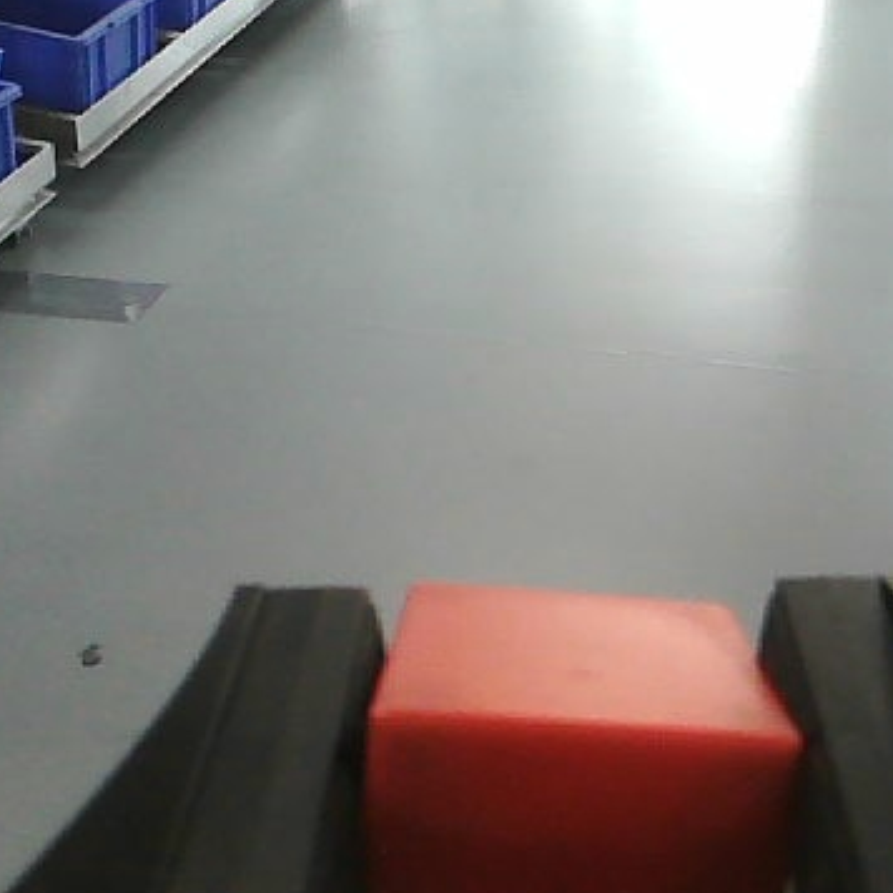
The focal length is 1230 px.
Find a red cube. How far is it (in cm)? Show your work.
Location: (580, 756)
Edges: (367, 777), (793, 777)
Size in pixels = 793 - 367 = 426 px
Physical size ≈ 3.3 cm
Distance = focal length × physical size / size in pixels = 1230 × 3.3 / 426 = 9.5 cm
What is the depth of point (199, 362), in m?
2.02
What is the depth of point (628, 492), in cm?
170.1
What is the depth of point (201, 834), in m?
0.08
